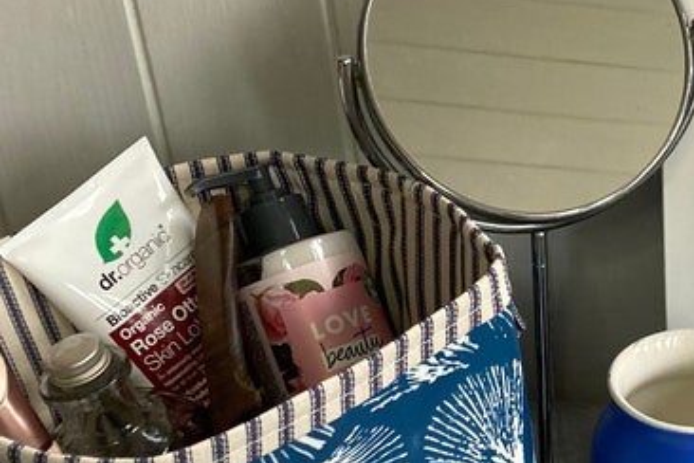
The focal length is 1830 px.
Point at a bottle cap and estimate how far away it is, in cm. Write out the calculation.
Location: (262, 209)
Edge pixels: (203, 177), (306, 238)
Size in the image = √((306 - 203)² + (238 - 177)²) = 120 px
Real size ≈ 5.6 cm
Depth = focal length · real size / size in the image = 1830 · 5.6 / 120 = 85.4 cm
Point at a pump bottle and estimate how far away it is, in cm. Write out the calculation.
Location: (300, 283)
Edge pixels: (241, 169), (342, 369)
Size in the image = √((342 - 241)² + (369 - 169)²) = 224 px
Real size ≈ 10.5 cm
Depth = focal length · real size / size in the image = 1830 · 10.5 / 224 = 85.8 cm
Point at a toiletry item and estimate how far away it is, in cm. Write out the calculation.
Location: (224, 317)
Edge pixels: (211, 194), (236, 424)
Size in the image = √((236 - 211)² + (424 - 194)²) = 231 px
Real size ≈ 10.7 cm
Depth = focal length · real size / size in the image = 1830 · 10.7 / 231 = 84.8 cm
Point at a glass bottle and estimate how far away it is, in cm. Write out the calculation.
Location: (101, 401)
Edge pixels: (50, 350), (152, 454)
Size in the image = √((152 - 50)² + (454 - 350)²) = 146 px
Real size ≈ 6.3 cm
Depth = focal length · real size / size in the image = 1830 · 6.3 / 146 = 79.0 cm
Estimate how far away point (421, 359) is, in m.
0.782
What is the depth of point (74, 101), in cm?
95.0
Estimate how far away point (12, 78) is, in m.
0.942
